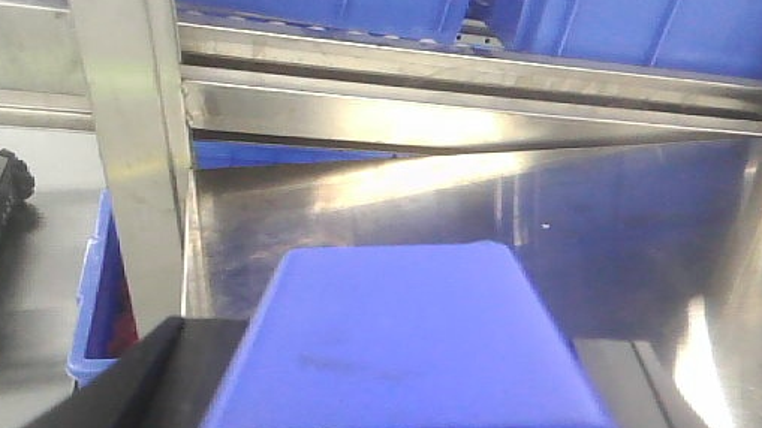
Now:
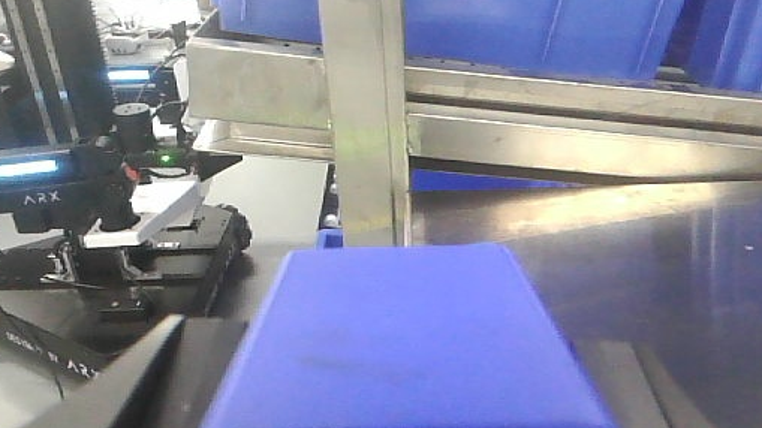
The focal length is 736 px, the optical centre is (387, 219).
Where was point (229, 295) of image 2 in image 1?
[10, 254]
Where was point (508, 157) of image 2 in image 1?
[303, 129]
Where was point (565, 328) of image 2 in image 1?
hidden
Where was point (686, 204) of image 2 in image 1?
[488, 177]
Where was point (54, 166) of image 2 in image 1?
out of view
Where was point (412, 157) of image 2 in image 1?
[193, 130]
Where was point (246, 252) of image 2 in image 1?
[29, 201]
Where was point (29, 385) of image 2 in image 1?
out of view
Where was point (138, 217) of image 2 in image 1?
out of view
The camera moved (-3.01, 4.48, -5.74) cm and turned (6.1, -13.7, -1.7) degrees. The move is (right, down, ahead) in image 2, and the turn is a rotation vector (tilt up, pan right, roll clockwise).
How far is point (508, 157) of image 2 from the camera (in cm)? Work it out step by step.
In image 1: (303, 129)
Lens distortion: small
With the camera's turn undone = (303, 129) rotated by (-6.1, 13.7, 1.7) degrees = (481, 208)
Disparity in y = 208 - 157 = 51 px
Pixels from centre = 208 - 219 = -11 px
Depth = (focal length * move down - pixels from centre * move ahead) / disparity = (736 * 4.48 - (-11) * (-5.74)) / 51 = (3297.28 - 63.14) / 51 = 3234.14 / 51 = 63.4 cm
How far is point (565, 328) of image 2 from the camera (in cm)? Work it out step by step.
In image 1: hidden, so can't triangulate
Depth: about 48.1 cm
